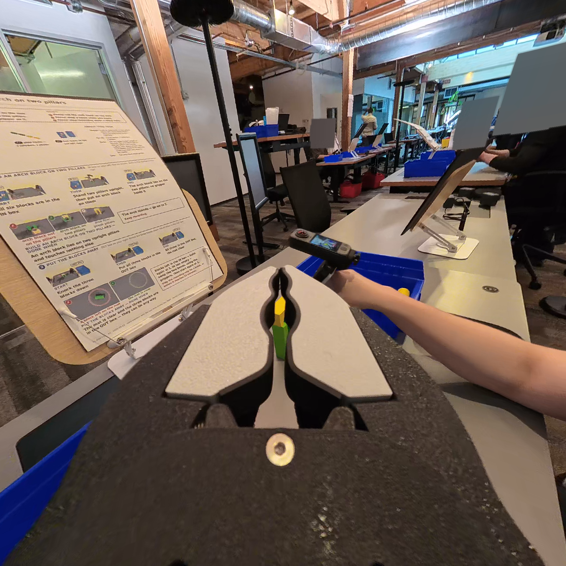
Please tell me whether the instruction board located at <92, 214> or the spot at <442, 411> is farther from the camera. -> The instruction board located at <92, 214> is further.
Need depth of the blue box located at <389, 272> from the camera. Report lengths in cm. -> Estimated at 65.8 centimeters.
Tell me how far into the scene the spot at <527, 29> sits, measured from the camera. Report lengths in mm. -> The spot at <527, 29> sits about 4337 millimeters away.
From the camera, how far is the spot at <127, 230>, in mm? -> Its depth is about 429 millimeters.
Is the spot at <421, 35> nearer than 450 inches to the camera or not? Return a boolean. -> True
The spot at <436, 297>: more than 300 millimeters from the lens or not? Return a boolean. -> True
